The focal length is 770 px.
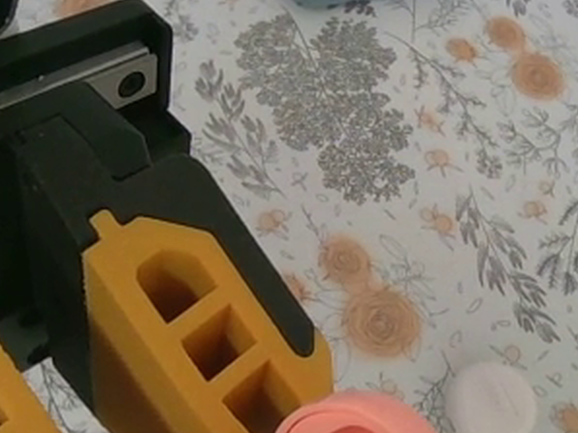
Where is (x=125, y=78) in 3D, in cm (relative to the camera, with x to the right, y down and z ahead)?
(-3.1, -2.6, 15.1)

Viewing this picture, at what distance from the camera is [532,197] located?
482 mm

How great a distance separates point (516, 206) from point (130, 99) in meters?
0.368

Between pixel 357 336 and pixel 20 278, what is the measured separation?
0.299 metres

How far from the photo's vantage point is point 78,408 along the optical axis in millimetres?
395

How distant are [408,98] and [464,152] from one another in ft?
0.175

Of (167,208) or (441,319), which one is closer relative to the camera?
(167,208)

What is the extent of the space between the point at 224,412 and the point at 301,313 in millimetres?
22

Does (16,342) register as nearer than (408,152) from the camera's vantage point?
Yes

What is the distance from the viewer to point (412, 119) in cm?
50.3

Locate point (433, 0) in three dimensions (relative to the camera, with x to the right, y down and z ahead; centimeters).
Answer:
(10.5, -15.4, 55.6)

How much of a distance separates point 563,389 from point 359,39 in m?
0.268

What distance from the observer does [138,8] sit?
14.9 cm

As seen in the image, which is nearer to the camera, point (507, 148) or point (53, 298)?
point (53, 298)

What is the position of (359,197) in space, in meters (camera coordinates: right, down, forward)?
(0.044, -0.011, 0.471)

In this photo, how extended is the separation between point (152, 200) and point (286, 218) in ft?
1.105

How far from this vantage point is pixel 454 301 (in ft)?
1.450

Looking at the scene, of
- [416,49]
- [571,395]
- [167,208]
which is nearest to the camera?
[167,208]

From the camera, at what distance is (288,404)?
12.1 cm

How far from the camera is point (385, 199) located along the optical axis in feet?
1.550

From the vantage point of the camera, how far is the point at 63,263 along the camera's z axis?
5.00 inches

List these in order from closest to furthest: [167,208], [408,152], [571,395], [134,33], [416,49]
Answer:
[167,208], [134,33], [571,395], [408,152], [416,49]

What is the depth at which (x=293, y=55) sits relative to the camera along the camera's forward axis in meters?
0.520
